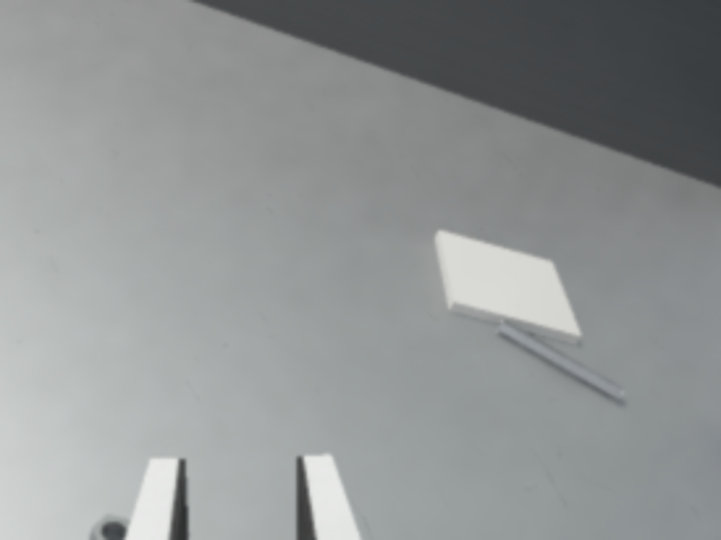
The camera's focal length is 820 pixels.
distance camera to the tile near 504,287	47.5 cm
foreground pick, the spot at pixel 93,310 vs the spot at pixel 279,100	The spot at pixel 93,310
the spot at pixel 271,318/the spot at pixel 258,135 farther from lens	The spot at pixel 258,135
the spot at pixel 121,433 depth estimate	29.4 cm
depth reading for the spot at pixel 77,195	41.4 cm
